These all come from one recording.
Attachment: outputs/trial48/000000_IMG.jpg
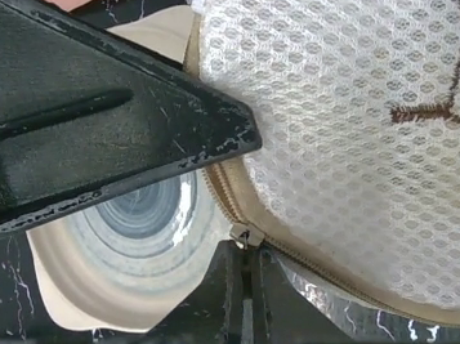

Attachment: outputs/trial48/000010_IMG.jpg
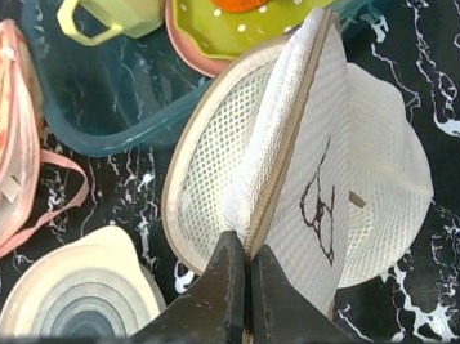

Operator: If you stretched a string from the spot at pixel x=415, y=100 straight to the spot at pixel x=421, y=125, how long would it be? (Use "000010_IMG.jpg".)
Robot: 2.2 cm.
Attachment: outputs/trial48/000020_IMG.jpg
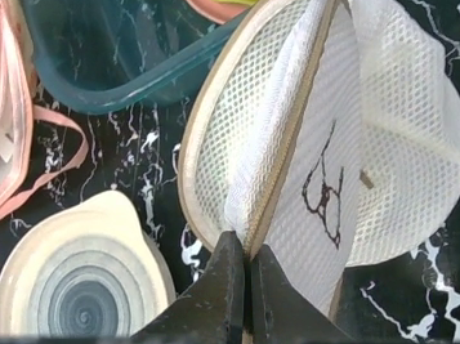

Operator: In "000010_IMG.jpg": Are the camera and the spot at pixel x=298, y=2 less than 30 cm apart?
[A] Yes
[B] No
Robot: B
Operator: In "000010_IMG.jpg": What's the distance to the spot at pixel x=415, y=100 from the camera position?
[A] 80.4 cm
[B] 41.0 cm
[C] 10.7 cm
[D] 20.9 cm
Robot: B
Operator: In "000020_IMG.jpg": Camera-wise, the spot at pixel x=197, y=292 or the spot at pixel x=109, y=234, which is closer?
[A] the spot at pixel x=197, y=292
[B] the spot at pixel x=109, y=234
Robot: A
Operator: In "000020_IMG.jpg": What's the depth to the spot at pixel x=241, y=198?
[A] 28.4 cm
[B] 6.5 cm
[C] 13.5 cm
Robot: C
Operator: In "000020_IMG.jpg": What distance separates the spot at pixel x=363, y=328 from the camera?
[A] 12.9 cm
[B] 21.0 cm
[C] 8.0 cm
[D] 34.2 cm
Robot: D
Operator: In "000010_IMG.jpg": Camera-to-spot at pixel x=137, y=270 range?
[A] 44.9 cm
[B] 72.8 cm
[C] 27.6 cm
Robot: A
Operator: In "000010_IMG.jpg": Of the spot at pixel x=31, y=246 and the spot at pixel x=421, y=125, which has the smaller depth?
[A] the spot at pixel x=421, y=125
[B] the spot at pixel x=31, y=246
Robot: A
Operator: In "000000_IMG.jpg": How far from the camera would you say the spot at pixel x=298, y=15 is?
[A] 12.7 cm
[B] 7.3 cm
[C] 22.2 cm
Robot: A
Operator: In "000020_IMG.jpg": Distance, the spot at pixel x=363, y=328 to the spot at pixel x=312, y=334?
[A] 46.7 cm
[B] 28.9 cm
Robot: B
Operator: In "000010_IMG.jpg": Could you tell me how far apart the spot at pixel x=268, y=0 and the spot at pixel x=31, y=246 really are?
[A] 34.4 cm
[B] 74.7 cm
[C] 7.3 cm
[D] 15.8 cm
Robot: A
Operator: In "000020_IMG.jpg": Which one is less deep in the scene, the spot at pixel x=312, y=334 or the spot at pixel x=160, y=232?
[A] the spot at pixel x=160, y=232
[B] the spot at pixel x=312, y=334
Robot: B
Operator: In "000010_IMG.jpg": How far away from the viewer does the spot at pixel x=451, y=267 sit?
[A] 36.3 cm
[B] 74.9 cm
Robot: A
